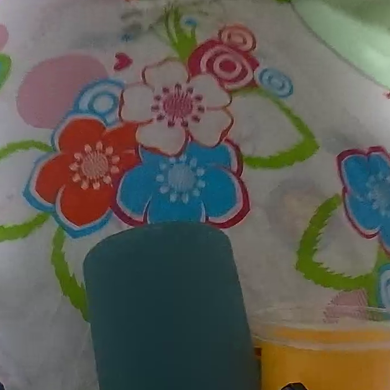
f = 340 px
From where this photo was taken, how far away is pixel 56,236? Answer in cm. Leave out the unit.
17.0
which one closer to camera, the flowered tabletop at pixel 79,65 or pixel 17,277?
pixel 17,277
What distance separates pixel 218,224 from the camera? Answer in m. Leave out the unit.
0.187
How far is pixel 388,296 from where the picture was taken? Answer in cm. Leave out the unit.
19.0
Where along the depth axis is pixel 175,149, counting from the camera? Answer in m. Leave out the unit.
0.201
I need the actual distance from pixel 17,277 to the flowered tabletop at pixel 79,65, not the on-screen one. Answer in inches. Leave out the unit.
5.9
